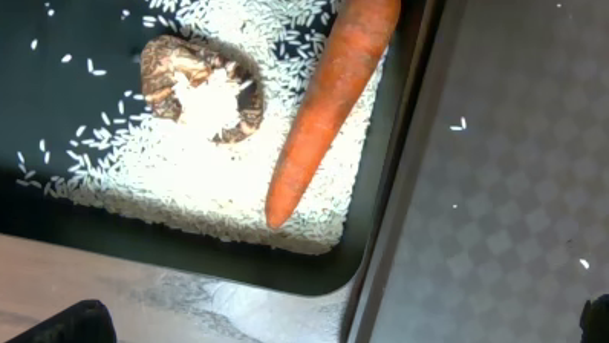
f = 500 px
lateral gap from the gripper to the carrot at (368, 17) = Right 0.4 inches.
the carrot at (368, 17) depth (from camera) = 9.1 inches.
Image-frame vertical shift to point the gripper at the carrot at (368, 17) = Up.
